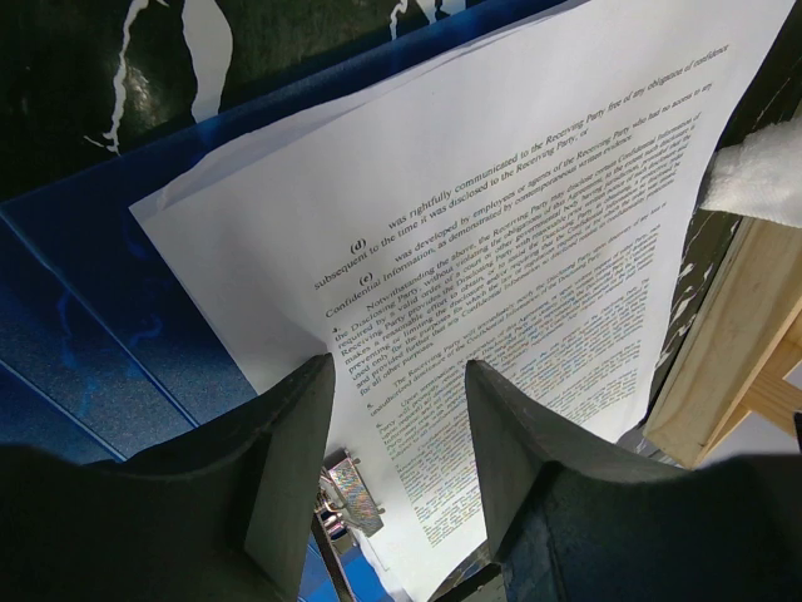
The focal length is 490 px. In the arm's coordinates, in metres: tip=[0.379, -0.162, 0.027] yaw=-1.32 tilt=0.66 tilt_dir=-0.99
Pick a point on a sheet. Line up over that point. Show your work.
Sheet: pixel (491, 212)
Where the gripper would land: (373, 345)
Gap right in the image ≈ 0.042 m
Gap up in the image ≈ 0.037 m
Image right, in the arm's axes = (cos(yaw), sin(yaw)) = (cos(-1.32), sin(-1.32)) = (0.248, -0.969)
Image up, in the arm's axes = (-sin(yaw), cos(yaw)) = (0.969, 0.248)
Move = gap right * image right + gap up * image up = 0.042 * (0.248, -0.969) + 0.037 * (0.969, 0.248) = (0.046, -0.032) m
Target = tip + move = (0.379, -0.162) + (0.046, -0.032) = (0.425, -0.194) m
Distance to move = sqrt(0.046^2 + (-0.032)^2) = 0.056 m
Lined up before moving (within 0.02 m)? 0.056 >= 0.02, so no
